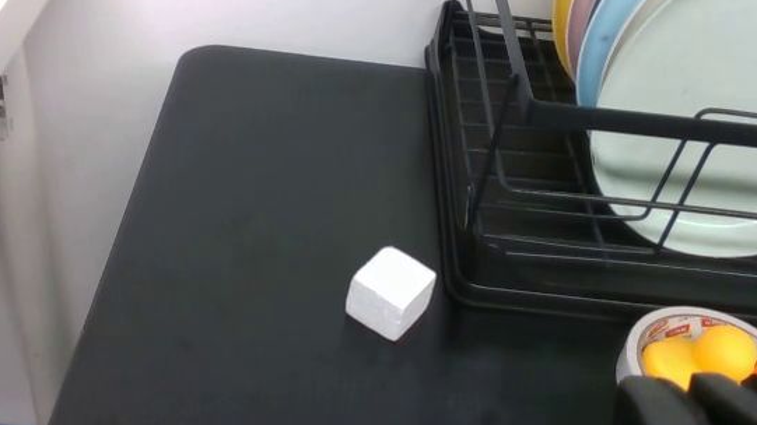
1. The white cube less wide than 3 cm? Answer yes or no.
no
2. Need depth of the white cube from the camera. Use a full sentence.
In this image, the depth of the white cube is roughly 45 cm.
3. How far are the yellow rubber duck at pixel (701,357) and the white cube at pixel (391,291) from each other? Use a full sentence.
Between the yellow rubber duck and the white cube, the distance is 16 cm.
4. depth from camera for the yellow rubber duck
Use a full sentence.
In this image, the depth of the yellow rubber duck is roughly 44 cm.
